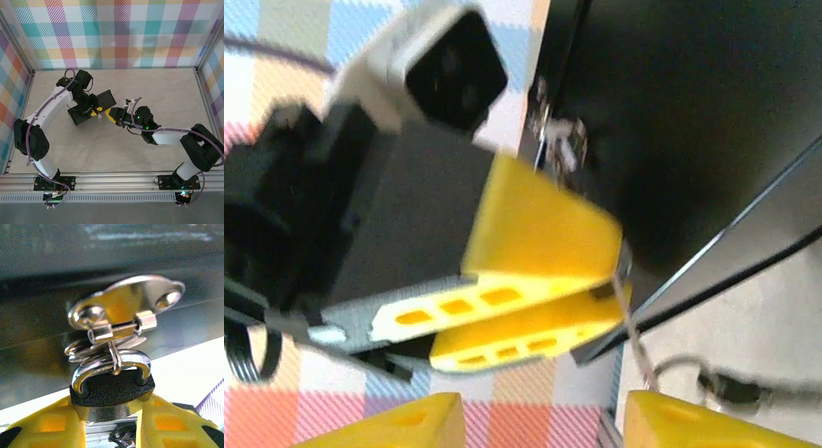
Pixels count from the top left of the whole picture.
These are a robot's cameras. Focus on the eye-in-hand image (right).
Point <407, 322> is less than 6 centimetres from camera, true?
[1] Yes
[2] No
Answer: [2] No
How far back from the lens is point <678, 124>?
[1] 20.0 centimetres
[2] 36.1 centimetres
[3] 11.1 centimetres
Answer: [3] 11.1 centimetres
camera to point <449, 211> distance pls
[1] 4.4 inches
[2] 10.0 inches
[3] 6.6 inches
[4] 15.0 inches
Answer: [1] 4.4 inches
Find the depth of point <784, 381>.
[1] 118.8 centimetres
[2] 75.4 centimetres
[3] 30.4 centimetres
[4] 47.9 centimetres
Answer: [3] 30.4 centimetres
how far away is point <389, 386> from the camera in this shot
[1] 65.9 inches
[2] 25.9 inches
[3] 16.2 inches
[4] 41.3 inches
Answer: [2] 25.9 inches
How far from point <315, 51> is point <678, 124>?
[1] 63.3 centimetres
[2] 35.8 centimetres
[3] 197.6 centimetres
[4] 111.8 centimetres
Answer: [1] 63.3 centimetres
